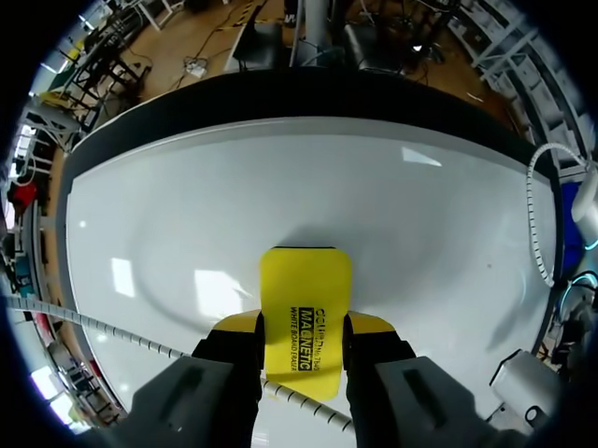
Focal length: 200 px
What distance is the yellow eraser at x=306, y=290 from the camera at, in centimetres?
About 9.4cm.
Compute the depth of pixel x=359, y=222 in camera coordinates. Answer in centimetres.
About 13.0cm.
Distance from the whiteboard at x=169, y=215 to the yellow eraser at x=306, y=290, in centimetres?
About 12.3cm.
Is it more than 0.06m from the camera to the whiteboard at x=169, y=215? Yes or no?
Yes.
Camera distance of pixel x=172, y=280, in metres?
About 0.131m.
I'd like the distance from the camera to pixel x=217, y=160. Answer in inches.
About 5.2in.
